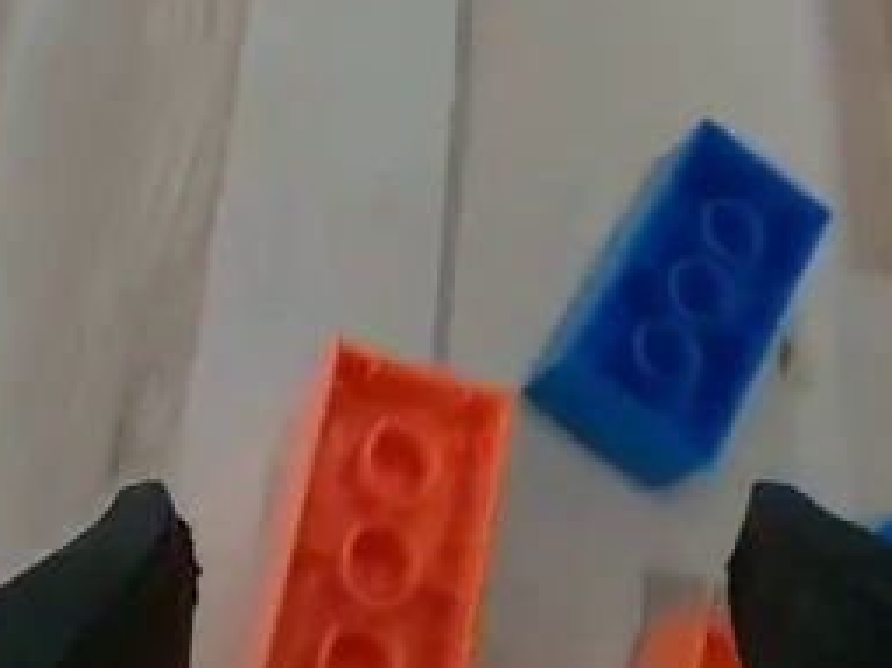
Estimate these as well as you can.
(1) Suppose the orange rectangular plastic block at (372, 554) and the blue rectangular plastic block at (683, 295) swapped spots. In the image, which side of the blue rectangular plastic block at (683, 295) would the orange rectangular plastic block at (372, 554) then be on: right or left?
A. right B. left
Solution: A
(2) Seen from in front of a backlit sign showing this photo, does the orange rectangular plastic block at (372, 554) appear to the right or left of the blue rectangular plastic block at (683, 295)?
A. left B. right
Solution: A
